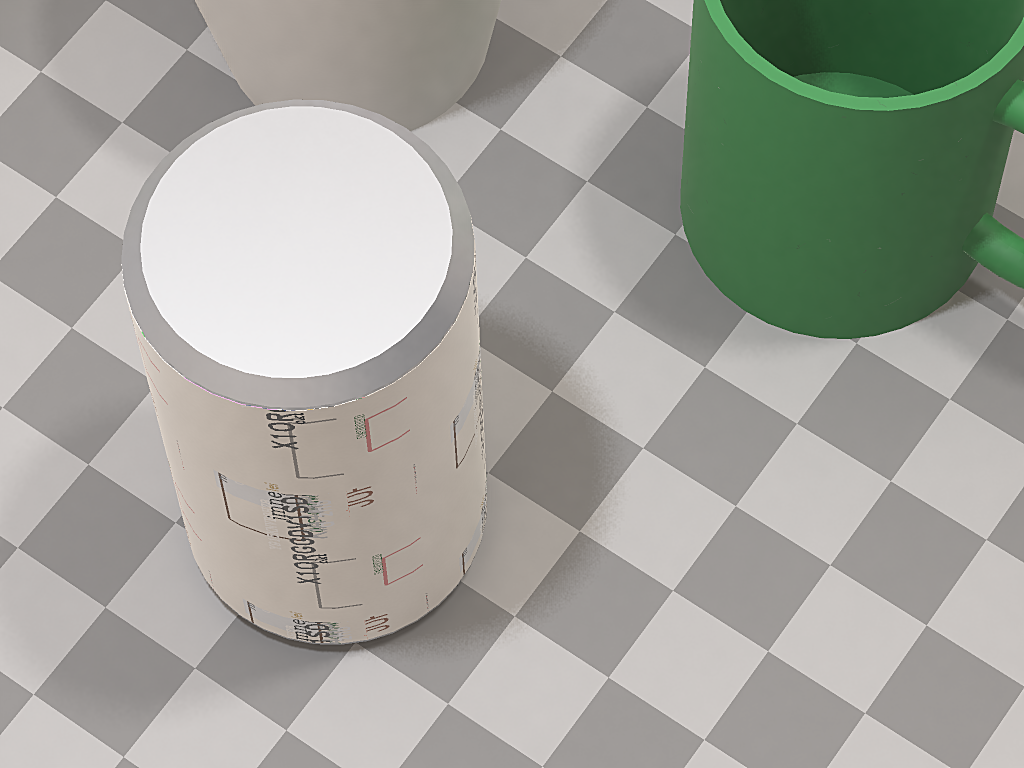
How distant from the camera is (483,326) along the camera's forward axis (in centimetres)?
71.5

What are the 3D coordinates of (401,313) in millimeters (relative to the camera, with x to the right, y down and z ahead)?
(-20, -13, 578)

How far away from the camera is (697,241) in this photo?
2.344ft

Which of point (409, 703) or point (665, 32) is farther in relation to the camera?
point (665, 32)

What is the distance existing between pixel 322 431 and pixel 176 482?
2.85 inches

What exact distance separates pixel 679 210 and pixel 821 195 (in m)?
0.07

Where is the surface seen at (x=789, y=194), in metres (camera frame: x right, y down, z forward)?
(0.058, -0.040, 0.662)

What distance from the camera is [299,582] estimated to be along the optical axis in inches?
25.44

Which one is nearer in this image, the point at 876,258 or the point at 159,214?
the point at 159,214

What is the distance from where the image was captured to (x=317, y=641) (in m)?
0.67

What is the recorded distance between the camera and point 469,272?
0.59 m

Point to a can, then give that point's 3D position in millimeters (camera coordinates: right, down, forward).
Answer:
(314, 365), at (-36, -3, 573)

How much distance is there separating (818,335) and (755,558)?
57mm

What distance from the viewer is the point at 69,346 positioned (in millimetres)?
714

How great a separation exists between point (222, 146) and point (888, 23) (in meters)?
0.19

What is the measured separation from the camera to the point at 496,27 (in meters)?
0.75

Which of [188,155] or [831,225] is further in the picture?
[831,225]

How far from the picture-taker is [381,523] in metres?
0.63
